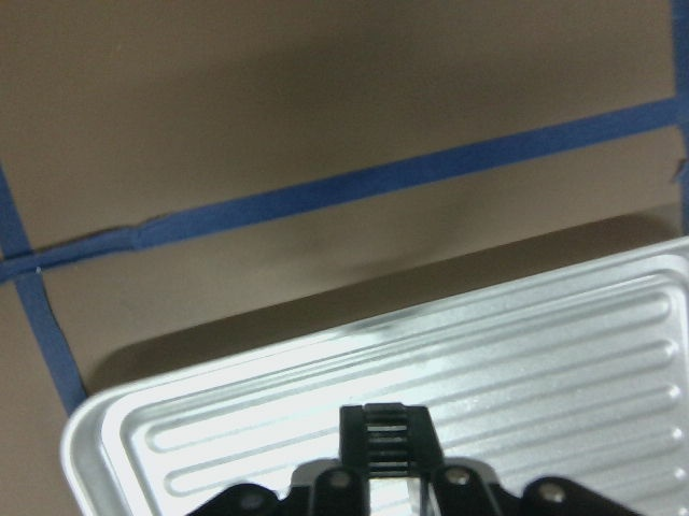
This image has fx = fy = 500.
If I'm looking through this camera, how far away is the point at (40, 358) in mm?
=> 181
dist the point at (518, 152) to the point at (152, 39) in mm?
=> 129
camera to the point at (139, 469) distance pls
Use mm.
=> 191
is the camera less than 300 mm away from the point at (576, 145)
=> Yep
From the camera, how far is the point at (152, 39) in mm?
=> 162
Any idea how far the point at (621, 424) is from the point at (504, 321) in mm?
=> 69
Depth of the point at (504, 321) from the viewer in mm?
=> 189
